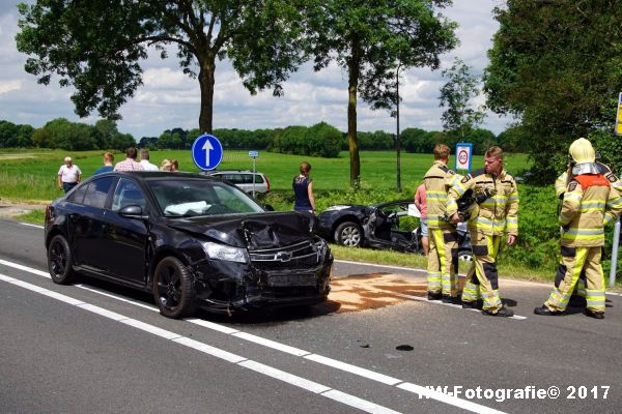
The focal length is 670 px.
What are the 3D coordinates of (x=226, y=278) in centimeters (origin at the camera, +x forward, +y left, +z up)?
(623, 79, -67)

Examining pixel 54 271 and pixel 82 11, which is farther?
pixel 82 11

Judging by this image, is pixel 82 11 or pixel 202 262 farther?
pixel 82 11

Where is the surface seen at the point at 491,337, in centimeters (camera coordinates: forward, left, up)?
(612, -166, -120)

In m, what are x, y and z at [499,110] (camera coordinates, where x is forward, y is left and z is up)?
(40.09, -11.28, 5.81)

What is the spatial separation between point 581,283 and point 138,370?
482 cm

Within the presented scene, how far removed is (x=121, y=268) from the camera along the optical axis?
733 cm

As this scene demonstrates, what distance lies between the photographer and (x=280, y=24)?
22.5 metres

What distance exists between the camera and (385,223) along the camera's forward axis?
1357 centimetres

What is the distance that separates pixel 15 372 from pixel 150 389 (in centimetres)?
117

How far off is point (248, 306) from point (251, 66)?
18127 mm

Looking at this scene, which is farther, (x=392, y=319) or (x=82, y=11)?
(x=82, y=11)

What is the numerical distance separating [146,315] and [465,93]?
30.0 m

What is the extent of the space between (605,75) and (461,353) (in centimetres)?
2043

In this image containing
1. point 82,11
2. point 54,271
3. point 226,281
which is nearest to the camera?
point 226,281

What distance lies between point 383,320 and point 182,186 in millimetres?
2665

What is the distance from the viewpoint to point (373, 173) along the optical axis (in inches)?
2869

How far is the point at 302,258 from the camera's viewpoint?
6559 millimetres

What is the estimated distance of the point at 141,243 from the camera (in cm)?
701

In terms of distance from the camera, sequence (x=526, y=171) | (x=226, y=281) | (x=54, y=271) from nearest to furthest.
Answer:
(x=226, y=281) < (x=54, y=271) < (x=526, y=171)

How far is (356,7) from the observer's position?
28.1m

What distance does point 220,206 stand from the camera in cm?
737

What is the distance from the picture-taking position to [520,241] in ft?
36.8
